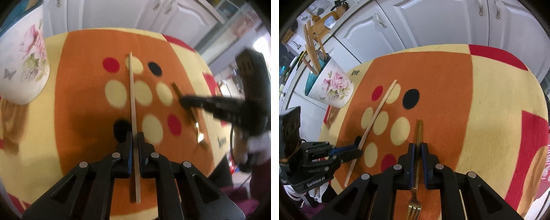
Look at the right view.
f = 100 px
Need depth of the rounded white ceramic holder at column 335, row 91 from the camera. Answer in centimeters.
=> The depth is 18.9 centimeters.
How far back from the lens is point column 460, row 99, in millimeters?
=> Around 131 millimeters.
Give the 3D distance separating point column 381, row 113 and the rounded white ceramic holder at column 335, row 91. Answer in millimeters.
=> Best guess: 146 millimeters.
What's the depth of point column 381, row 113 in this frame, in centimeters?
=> Close to 17.2 centimeters.
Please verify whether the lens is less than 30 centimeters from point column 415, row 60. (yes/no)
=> yes
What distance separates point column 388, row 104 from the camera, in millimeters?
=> I'd say 173 millimeters.
